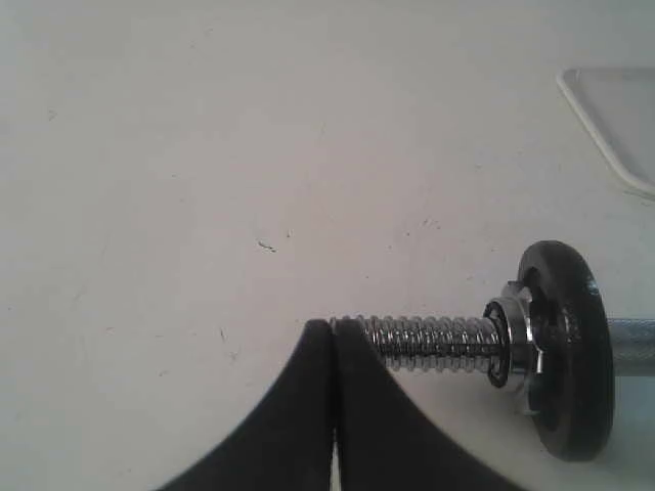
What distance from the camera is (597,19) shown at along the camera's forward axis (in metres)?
0.567

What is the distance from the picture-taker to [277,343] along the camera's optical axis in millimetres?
272

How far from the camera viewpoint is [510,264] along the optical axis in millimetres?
311

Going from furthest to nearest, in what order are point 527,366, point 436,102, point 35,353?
point 436,102
point 35,353
point 527,366

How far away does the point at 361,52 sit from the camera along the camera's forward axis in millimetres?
504

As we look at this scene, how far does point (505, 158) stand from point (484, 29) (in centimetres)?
22.9

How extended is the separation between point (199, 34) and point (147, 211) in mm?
268

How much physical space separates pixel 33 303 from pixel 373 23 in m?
0.434

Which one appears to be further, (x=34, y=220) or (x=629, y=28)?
(x=629, y=28)

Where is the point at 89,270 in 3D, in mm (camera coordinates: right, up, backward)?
(-142, -29, -306)

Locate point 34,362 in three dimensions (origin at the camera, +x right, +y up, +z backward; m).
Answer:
(-0.149, -0.072, -0.260)

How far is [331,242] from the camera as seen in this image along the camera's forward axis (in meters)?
0.323

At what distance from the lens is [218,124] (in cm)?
41.5

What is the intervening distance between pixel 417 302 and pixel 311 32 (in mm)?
357

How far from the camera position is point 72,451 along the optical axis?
8.98 inches

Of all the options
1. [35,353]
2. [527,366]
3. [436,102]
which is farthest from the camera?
[436,102]

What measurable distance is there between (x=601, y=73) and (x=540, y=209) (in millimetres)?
213

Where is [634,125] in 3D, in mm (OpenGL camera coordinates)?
(251, 79, -414)

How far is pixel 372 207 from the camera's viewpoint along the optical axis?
0.346 m

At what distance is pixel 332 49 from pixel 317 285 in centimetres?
29.9

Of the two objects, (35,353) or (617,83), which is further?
(617,83)

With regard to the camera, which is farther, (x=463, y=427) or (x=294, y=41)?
(x=294, y=41)

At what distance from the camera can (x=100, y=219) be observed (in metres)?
0.336
